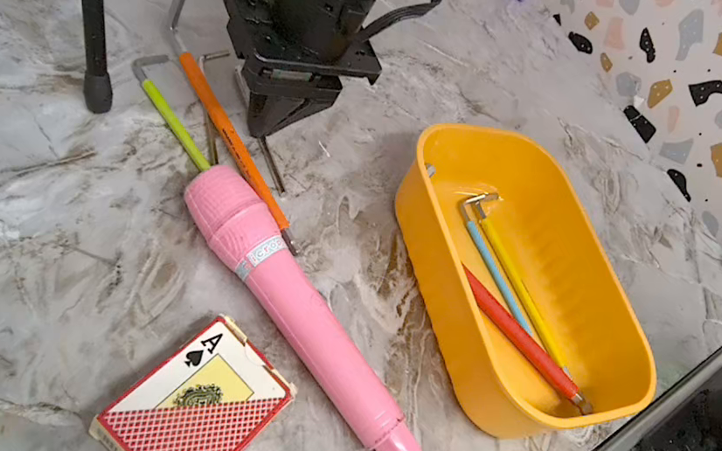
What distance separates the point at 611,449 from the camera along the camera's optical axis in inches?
18.12

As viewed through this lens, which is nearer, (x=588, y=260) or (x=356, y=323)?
(x=356, y=323)

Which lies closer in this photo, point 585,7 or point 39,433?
point 39,433

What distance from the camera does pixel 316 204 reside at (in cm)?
45.9

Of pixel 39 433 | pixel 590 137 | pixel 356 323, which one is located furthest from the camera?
pixel 590 137

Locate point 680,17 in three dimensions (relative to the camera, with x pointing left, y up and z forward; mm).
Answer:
(-427, 257, 782)

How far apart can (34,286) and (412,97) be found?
37.6cm

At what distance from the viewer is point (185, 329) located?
0.360 metres

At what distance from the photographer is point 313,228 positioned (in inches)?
17.53

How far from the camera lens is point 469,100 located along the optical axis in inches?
24.76

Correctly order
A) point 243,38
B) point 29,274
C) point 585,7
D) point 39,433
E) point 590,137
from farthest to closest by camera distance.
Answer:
point 585,7 > point 590,137 > point 243,38 > point 29,274 > point 39,433

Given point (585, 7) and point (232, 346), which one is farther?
point (585, 7)

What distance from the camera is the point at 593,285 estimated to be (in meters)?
0.495

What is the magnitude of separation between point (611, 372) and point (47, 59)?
0.476 metres

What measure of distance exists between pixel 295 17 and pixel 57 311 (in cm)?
21.5

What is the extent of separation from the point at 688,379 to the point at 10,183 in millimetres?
587

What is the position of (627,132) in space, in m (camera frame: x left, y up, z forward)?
(-0.346, 0.110, 0.755)

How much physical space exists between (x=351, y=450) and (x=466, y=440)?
0.092 meters

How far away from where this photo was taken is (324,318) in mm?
368

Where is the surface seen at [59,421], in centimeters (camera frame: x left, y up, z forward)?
(15.6, -9.6, 30.4)

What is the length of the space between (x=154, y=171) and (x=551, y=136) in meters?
0.447

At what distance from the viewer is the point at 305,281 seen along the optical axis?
1.228ft

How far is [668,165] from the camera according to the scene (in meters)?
0.826
